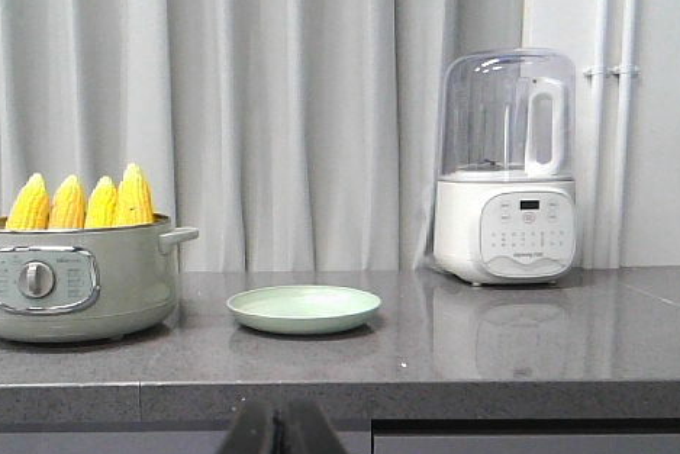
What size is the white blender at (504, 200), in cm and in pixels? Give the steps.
Physical span: about 35.6 cm
Edges: (504, 51), (504, 282)
Span in the image = 282 - 51 = 231 px
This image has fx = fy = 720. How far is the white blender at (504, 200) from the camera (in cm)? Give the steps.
Distance = focal length * physical span / span in the image = 720 * 35.6 / 231 = 111.0 cm
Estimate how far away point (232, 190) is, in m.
1.281
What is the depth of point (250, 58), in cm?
127.0
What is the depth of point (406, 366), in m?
0.734
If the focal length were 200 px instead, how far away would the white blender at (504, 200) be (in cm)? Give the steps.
Distance = focal length * physical span / span in the image = 200 * 35.6 / 231 = 30.8 cm
